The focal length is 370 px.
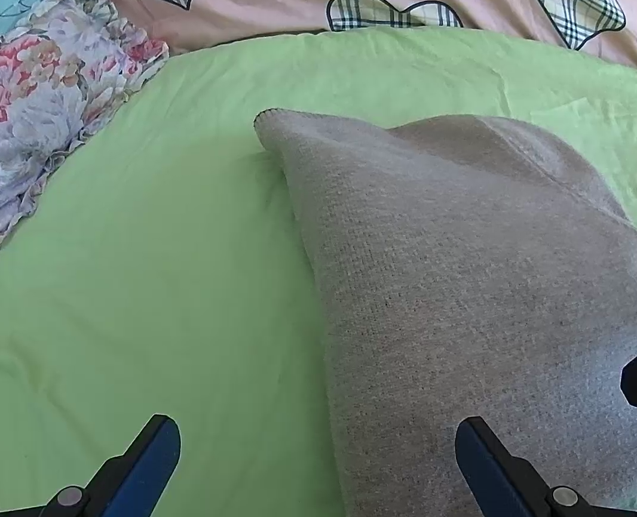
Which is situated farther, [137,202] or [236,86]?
[236,86]

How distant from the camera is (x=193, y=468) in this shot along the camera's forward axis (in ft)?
0.544

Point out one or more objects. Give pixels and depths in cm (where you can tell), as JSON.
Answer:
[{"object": "green sheet", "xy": [157, 298], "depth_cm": 24.8}, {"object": "grey knitted garment", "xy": [468, 321], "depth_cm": 14.0}, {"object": "folded floral cloth", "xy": [2, 137]}]

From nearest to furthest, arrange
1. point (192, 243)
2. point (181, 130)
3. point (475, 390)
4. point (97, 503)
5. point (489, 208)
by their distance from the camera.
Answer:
point (97, 503) < point (475, 390) < point (489, 208) < point (192, 243) < point (181, 130)

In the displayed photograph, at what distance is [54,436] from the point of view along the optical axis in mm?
176

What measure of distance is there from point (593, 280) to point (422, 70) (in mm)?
374

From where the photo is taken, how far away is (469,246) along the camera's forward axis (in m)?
0.160

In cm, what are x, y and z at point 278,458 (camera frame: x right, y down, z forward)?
(-2.1, 10.1, 16.7)

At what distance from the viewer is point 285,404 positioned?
187 millimetres

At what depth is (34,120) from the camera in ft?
1.157

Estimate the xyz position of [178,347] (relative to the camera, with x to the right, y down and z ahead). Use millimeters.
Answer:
(-90, 55, 219)

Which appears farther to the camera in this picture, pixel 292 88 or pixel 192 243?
pixel 292 88

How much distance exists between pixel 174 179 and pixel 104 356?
18.4 cm

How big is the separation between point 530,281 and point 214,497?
18.9 cm

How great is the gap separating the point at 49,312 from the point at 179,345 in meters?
0.140

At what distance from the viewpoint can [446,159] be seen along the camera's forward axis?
23.5 cm

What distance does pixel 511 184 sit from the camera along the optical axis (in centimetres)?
20.4

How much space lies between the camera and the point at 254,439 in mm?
175
